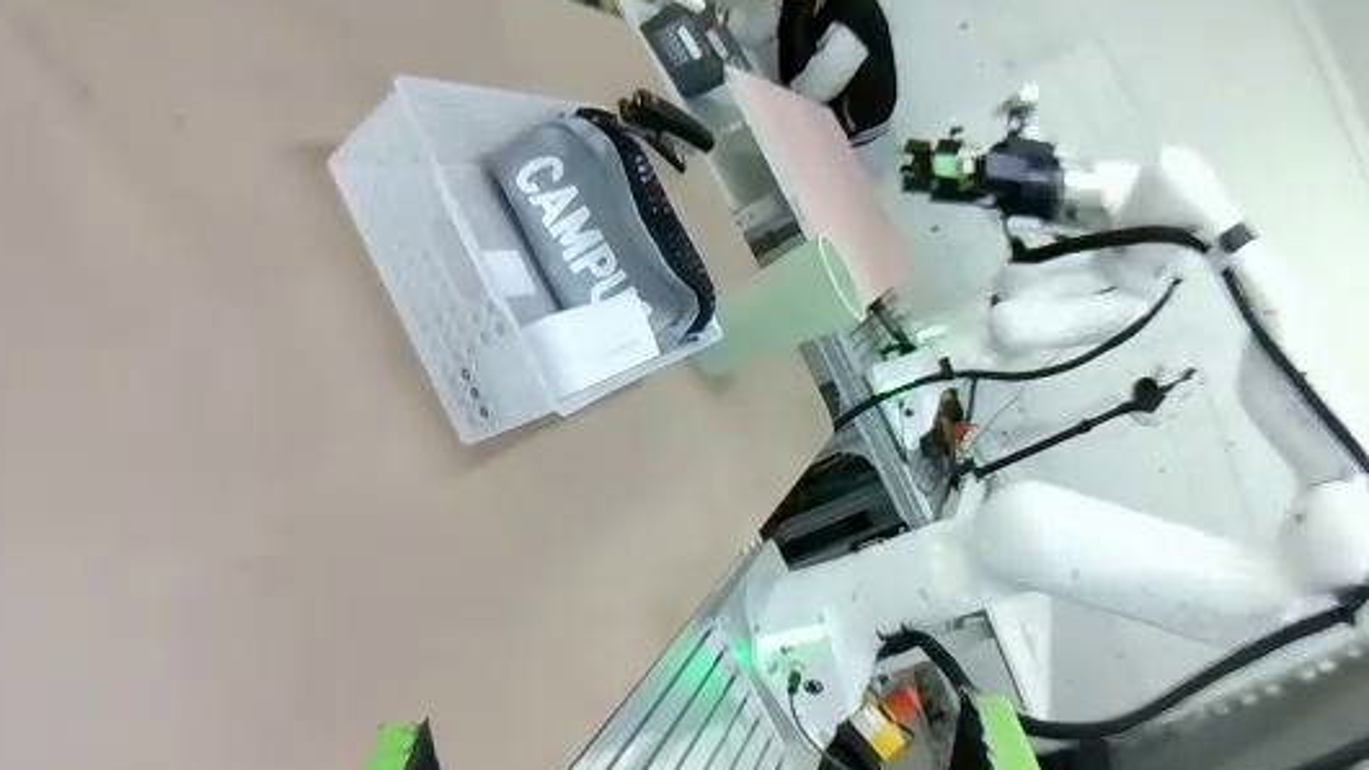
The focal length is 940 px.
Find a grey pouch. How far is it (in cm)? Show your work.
Pixel: (600, 223)
Endpoints: (547, 124), (666, 351)
Span in the image = √((666 − 547)² + (351 − 124)²) = 256 px
True span ≈ 18.9 cm
Depth = focal length × true span ÷ span in the image = 940 × 18.9 ÷ 256 = 69.4 cm
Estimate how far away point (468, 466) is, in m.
0.54
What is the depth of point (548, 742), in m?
0.50
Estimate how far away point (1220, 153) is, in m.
2.40
